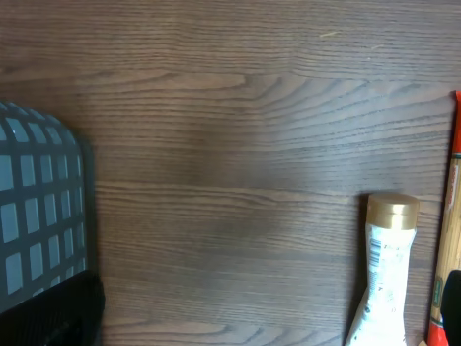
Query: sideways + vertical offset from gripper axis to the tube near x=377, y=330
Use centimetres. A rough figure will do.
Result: To center the tube near x=377, y=330 on the tool axis, the gripper moves 11 cm right and 21 cm down.
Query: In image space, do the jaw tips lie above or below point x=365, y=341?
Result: In the camera image, the jaw tips are above point x=365, y=341.
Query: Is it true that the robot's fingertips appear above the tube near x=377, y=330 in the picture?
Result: Yes.
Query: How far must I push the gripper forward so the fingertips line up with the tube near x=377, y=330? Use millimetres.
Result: About 149 mm.
